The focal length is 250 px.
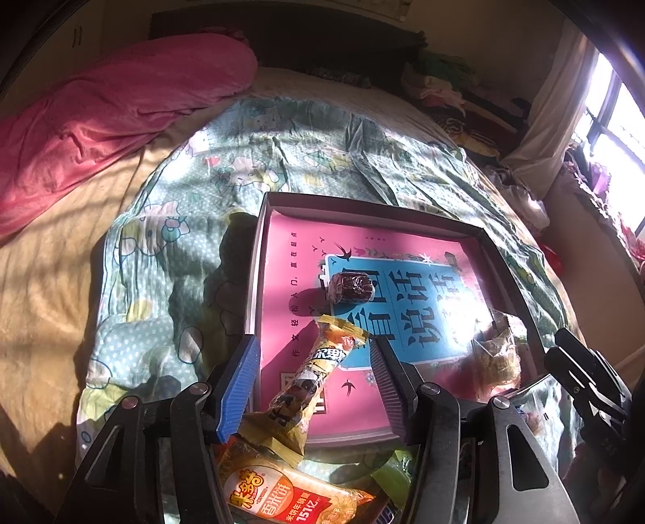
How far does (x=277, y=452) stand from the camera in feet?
0.330

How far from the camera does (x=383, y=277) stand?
0.241 metres

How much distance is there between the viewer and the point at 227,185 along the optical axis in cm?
27.8

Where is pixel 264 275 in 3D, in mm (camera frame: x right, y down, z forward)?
(-46, 0, 211)

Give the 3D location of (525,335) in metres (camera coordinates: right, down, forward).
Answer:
(0.226, 0.065, 0.196)

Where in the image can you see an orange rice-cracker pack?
(278, 496)

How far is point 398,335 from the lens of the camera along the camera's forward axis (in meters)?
0.203

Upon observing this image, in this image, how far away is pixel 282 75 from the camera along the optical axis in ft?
3.407

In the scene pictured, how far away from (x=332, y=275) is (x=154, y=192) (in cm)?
23.9

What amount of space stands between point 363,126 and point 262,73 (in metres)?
1.063

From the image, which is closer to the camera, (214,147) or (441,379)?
(441,379)

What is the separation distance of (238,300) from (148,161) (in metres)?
0.326

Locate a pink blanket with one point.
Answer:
(101, 113)

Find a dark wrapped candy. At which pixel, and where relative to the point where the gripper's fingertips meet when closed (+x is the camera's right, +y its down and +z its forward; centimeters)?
(350,287), offset (2.6, -2.6, 6.4)

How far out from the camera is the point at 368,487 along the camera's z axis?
123mm

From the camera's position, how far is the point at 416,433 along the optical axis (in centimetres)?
6.1

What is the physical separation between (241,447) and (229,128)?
0.500m

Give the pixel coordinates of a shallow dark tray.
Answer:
(258, 262)

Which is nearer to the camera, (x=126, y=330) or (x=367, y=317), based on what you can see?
(x=126, y=330)

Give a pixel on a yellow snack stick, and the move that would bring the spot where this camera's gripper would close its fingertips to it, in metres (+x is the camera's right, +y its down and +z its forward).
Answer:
(319, 371), offset (0.001, 0.020, 0.006)

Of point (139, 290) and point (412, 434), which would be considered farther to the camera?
point (139, 290)

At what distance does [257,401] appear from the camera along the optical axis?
0.149m
